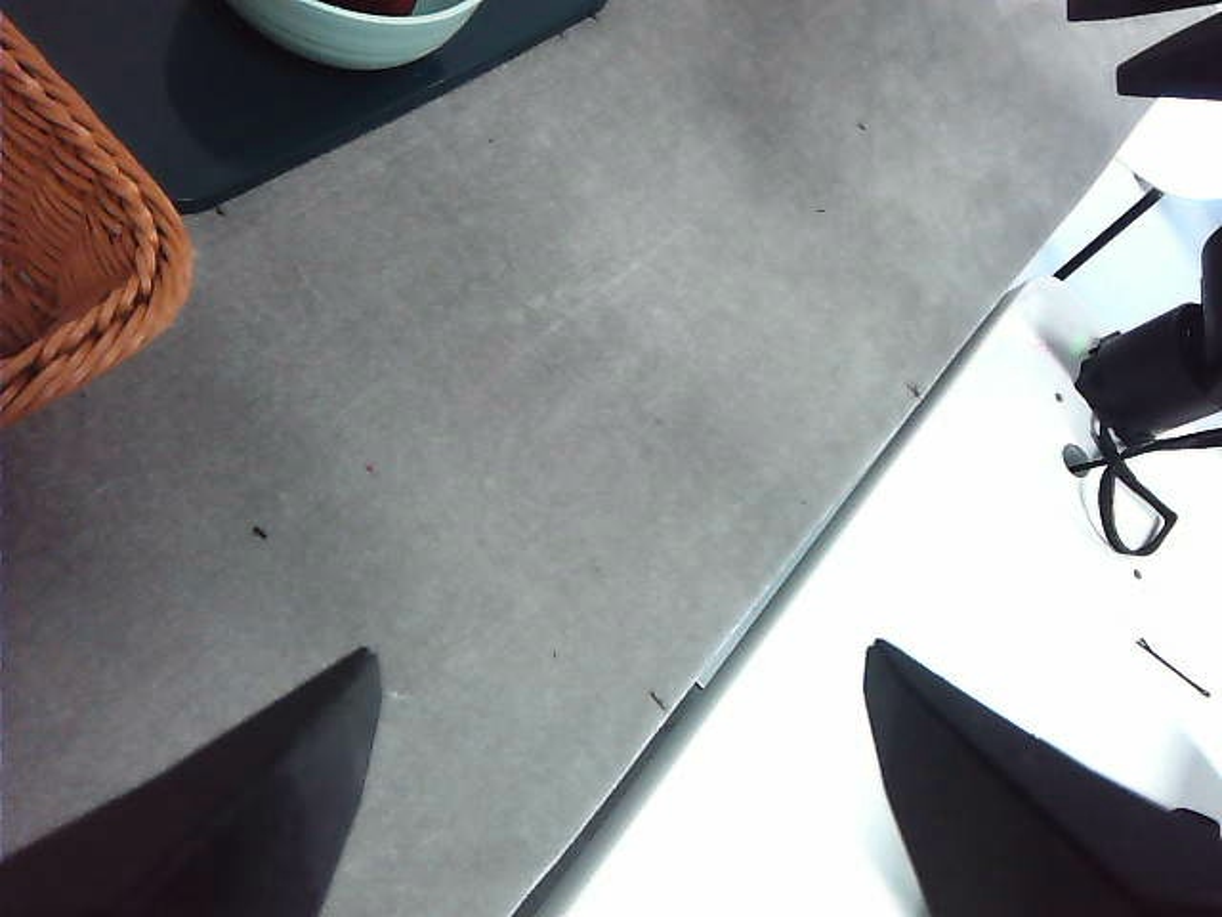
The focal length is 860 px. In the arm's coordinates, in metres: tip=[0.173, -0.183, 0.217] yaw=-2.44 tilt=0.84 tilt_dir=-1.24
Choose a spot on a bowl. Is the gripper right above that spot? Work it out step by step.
Bowl: pixel (356, 31)
Where the gripper would land: (410, 767)
Error right in the image ≈ -0.051 m
Error up in the image ≈ 0.245 m
Image right, in the arm's axes = (cos(yaw), sin(yaw)) = (cos(-2.44), sin(-2.44)) = (-0.764, -0.645)
Image up, in the arm's axes = (-sin(yaw), cos(yaw)) = (0.645, -0.764)
Move = error right · image right + error up · image up = -0.051 · (-0.764, -0.645) + 0.245 · (0.645, -0.764) = (0.197, -0.154) m
New position = tip + move = (0.173, -0.183) + (0.197, -0.154) = (0.370, -0.337) m
Length of the move = √(0.197² + (-0.154)²) = 0.250 m
Lined up (within 0.02 m)? 0.250 ≥ 0.02, so no
